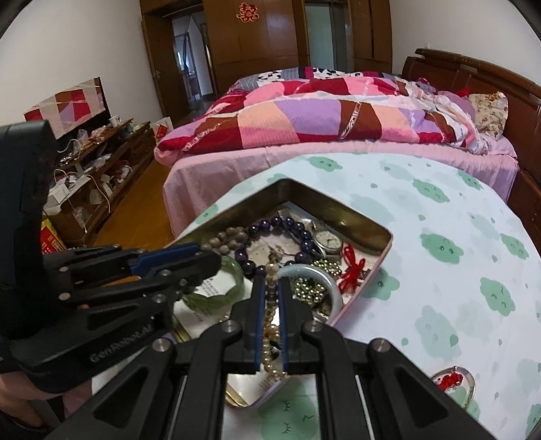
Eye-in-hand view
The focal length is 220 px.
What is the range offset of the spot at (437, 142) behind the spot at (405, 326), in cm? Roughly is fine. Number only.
59
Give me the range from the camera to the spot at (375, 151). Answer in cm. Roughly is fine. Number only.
73
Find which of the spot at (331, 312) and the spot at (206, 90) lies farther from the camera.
spot at (206, 90)
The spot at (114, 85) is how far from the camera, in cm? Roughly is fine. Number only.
159
